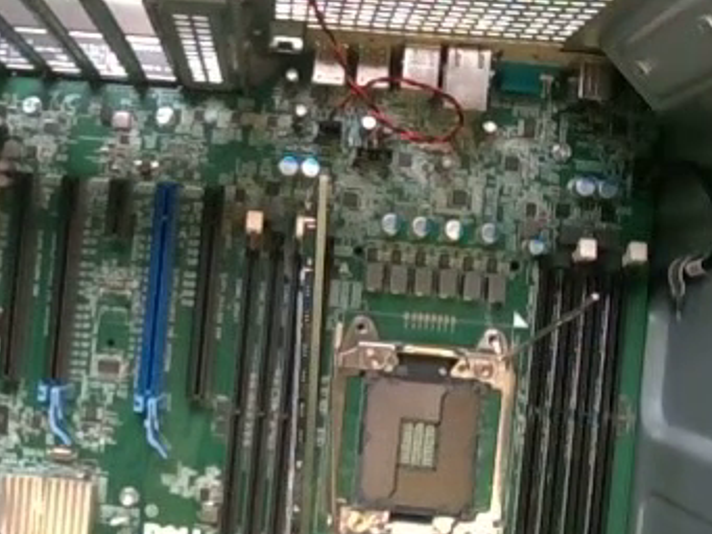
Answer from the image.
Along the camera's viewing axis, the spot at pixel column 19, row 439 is 0.340 meters out.
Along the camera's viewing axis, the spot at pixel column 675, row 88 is 0.301 meters out.
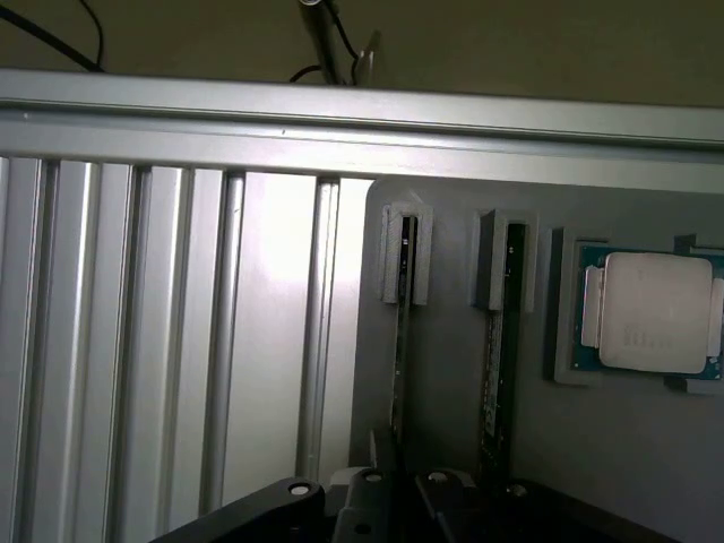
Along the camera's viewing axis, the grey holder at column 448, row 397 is 0.173 meters out.
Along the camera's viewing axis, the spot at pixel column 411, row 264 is 0.152 meters out.
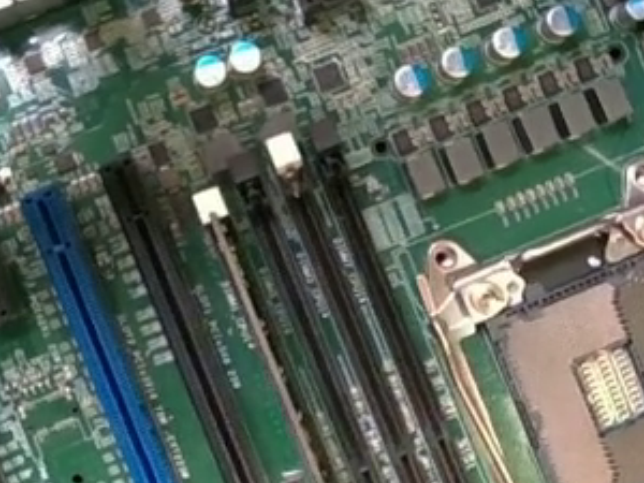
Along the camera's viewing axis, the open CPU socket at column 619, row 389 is 0.223 meters out.
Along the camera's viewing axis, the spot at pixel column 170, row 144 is 0.214 meters out.
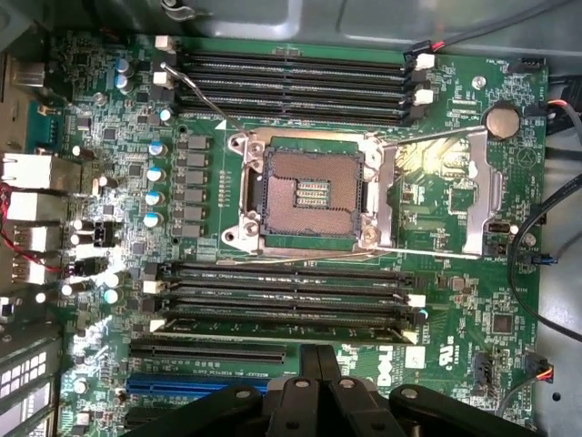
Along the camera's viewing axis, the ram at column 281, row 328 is 0.201 meters out.
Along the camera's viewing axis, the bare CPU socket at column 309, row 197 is 0.216 meters out.
